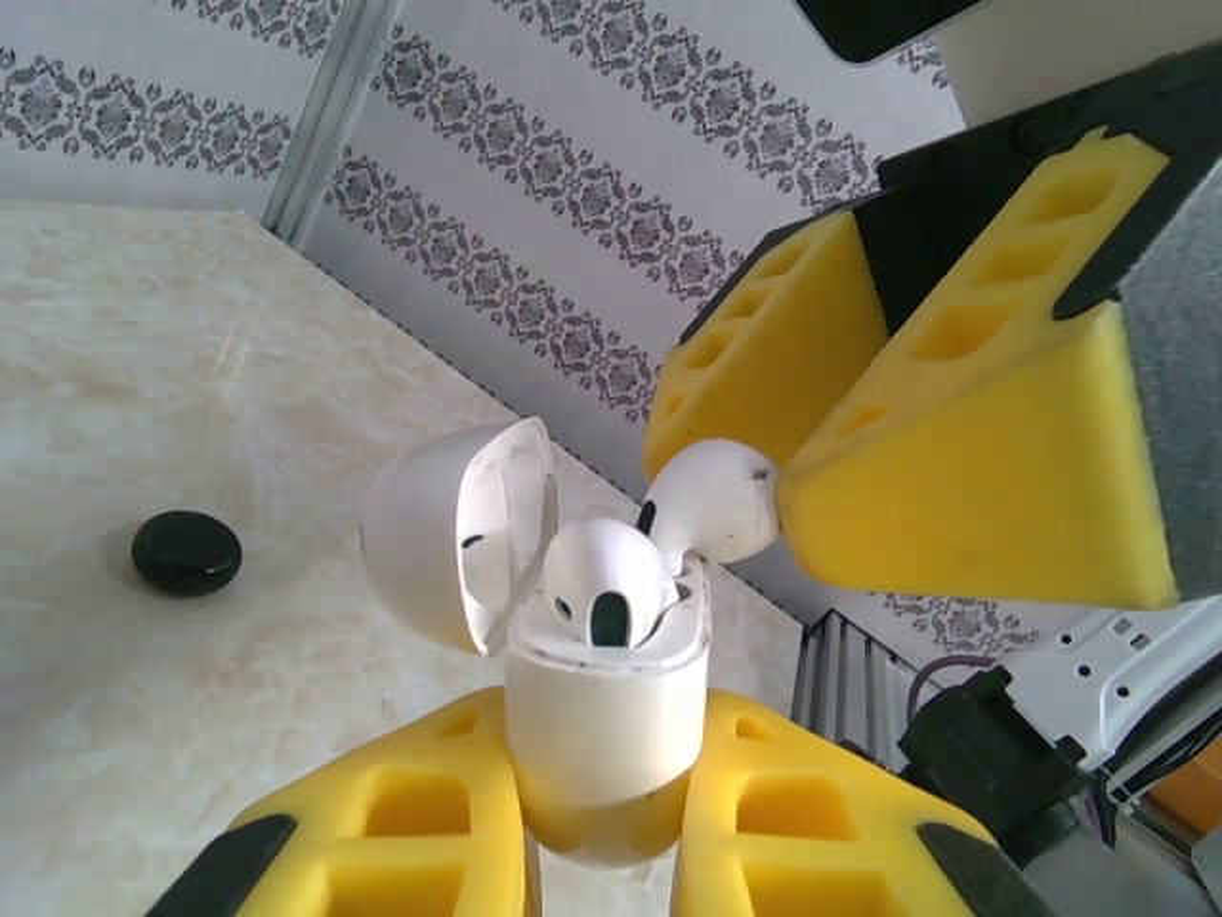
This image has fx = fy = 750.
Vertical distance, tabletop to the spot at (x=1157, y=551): 11 inches
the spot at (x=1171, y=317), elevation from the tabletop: 12 inches
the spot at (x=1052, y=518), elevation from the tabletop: 11 inches
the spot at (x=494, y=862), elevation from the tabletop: 10 inches
